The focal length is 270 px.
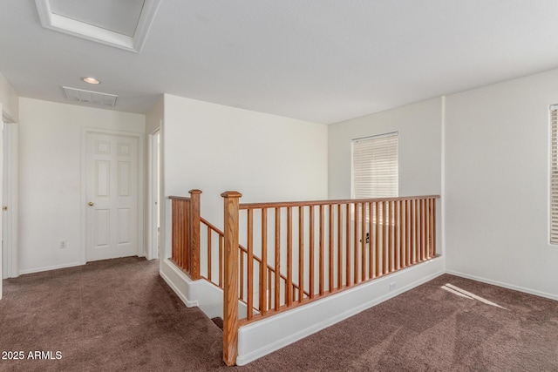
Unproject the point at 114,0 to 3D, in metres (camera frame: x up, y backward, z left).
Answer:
(1.16, -1.68, 1.02)

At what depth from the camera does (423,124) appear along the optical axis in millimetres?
3518

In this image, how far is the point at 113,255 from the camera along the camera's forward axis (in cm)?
407

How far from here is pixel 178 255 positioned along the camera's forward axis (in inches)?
119

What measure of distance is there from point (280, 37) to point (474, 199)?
9.24 ft

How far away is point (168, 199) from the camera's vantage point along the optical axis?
10.4 feet

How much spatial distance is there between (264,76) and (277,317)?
2201mm

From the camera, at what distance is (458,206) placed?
3.26 meters

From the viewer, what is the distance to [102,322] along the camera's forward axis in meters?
2.21

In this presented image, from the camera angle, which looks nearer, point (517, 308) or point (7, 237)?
point (517, 308)

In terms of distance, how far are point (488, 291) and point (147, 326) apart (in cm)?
330

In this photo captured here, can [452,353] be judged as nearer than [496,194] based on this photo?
Yes

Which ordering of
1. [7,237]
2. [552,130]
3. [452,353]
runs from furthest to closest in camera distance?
[7,237], [552,130], [452,353]

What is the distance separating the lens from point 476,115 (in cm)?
309

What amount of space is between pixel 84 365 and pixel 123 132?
326 centimetres

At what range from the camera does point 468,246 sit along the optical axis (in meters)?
3.19

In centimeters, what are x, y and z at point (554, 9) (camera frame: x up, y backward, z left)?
(112, -170, -174)

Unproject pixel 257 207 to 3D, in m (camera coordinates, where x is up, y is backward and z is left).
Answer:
(-0.15, -1.83, 0.14)

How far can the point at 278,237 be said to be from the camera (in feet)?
6.57

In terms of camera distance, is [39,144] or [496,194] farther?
[39,144]

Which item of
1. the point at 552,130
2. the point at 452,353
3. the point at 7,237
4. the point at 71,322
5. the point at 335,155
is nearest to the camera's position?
the point at 452,353

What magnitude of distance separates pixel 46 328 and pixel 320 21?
308 cm

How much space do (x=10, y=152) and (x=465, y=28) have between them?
4682 mm
